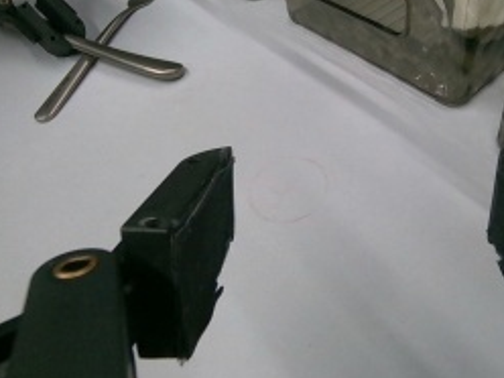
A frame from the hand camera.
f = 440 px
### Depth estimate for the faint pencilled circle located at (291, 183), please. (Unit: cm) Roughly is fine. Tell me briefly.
Looks like 22 centimetres.

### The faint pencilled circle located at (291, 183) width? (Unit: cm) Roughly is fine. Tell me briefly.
Maybe 4 centimetres.

